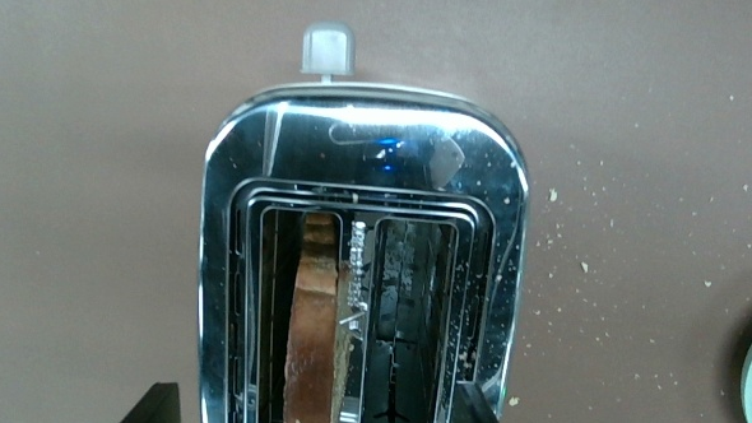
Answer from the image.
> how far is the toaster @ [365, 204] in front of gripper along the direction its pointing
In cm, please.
5.9
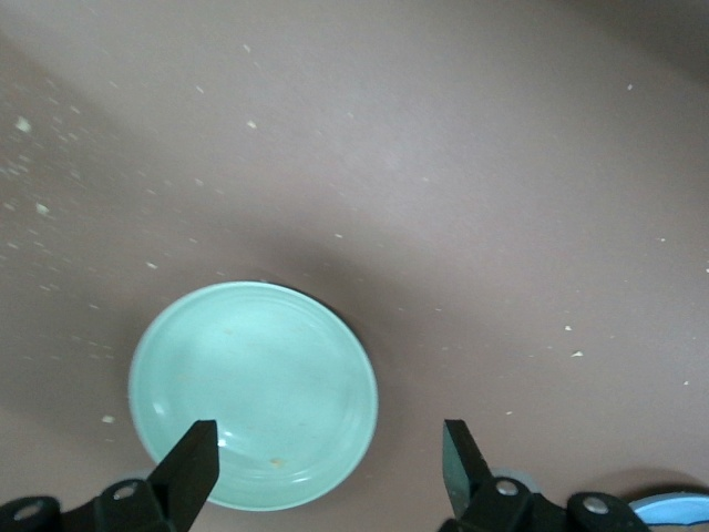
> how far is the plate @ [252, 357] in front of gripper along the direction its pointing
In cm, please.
19.5
